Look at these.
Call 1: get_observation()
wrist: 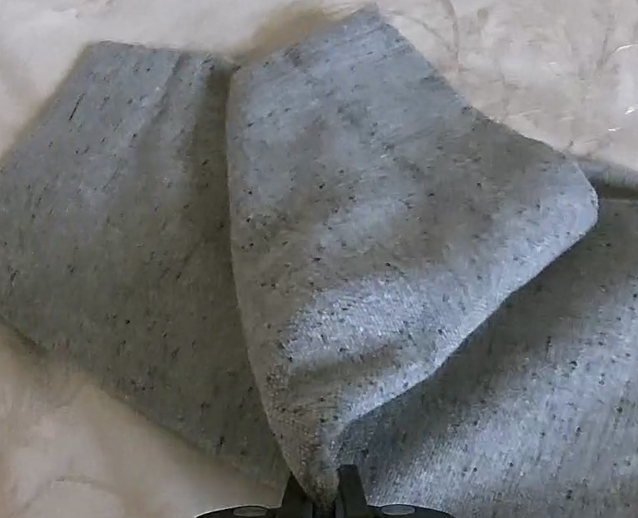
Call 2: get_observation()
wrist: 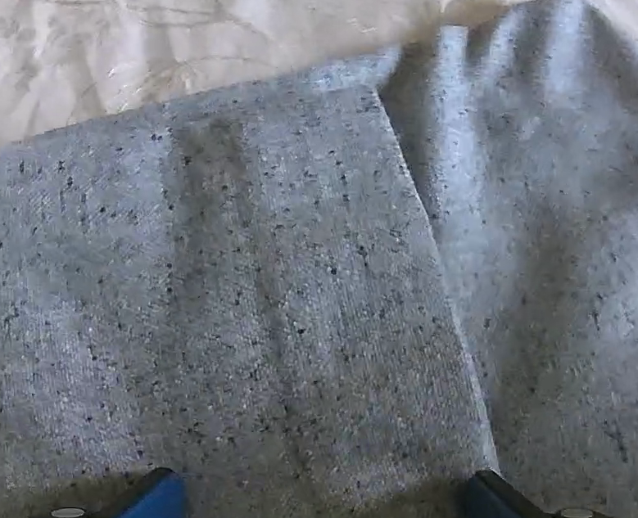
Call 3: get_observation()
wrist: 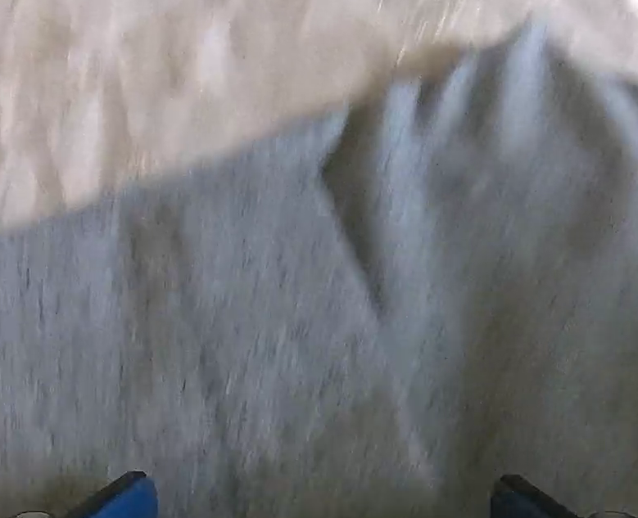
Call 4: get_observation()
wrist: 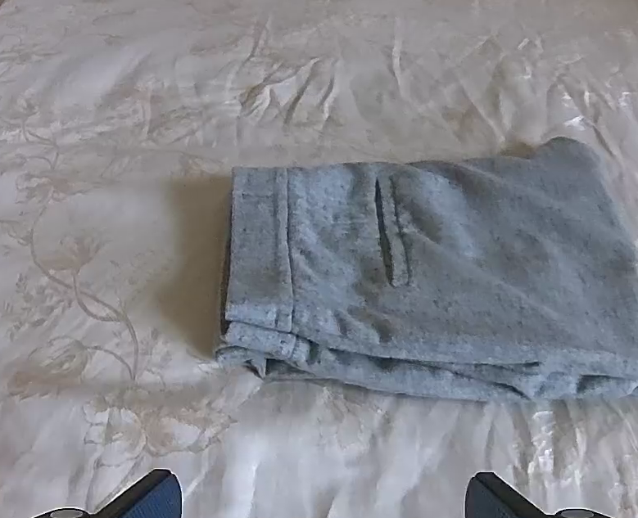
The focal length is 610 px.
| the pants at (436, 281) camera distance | 15 in |
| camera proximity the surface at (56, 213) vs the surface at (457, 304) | the surface at (457, 304) |
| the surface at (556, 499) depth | 12 in |
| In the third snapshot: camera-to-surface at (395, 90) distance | 9 in |
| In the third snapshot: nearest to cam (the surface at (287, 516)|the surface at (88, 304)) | the surface at (287, 516) |
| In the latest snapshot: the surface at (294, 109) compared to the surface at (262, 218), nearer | the surface at (262, 218) |
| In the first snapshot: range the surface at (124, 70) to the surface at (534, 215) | 8 in |
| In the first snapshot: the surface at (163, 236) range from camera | 9 in |
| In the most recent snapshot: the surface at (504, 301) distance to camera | 15 in |
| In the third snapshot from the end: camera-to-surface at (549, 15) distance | 9 in |
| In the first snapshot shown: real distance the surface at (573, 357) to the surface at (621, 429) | 1 in |
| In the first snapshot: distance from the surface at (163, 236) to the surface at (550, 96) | 7 in |
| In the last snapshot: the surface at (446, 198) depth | 18 in |
